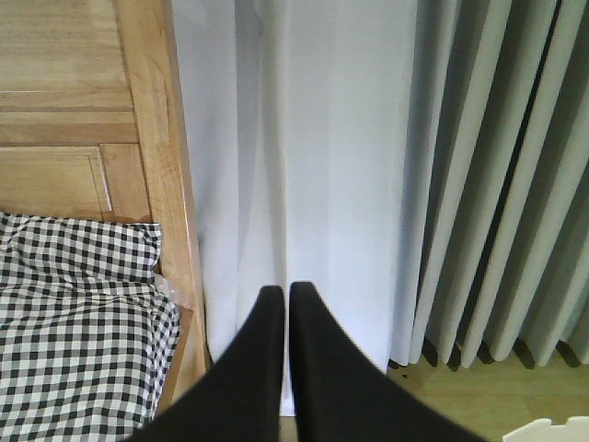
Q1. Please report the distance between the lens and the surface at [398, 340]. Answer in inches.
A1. 47.7 inches

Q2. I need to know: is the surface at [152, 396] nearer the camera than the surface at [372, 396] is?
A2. no

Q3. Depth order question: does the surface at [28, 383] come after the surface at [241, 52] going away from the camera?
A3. no

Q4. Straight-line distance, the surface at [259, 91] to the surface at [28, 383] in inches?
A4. 22.4 inches

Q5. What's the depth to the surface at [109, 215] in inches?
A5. 31.7 inches

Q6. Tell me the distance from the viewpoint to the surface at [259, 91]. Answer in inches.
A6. 32.5 inches

